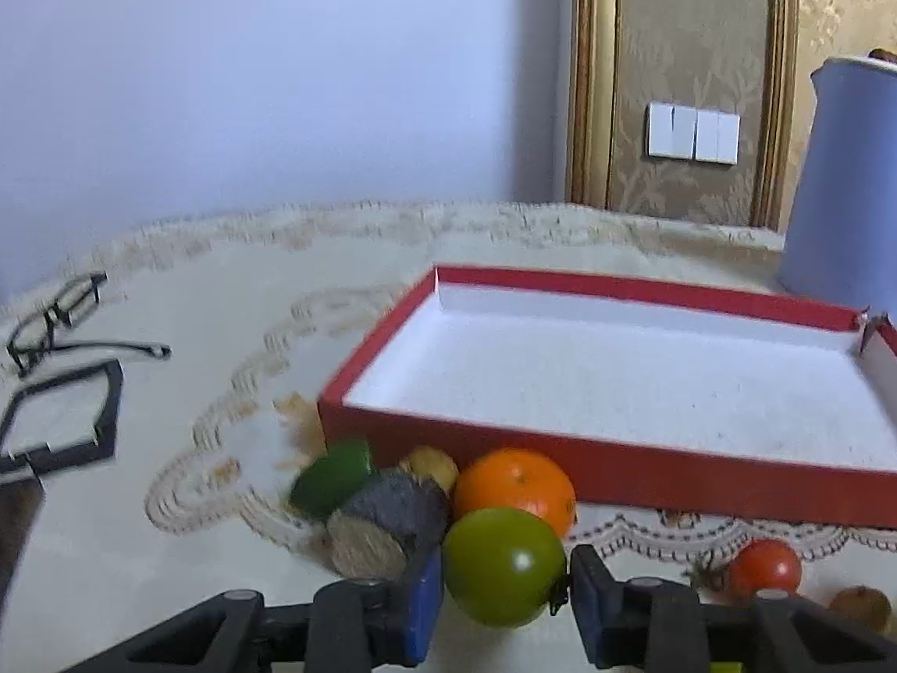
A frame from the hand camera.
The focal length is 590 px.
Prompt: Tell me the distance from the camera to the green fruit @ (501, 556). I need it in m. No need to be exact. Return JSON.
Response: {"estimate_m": 0.14}

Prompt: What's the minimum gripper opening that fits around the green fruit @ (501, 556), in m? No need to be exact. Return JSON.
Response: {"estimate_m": 0.03}

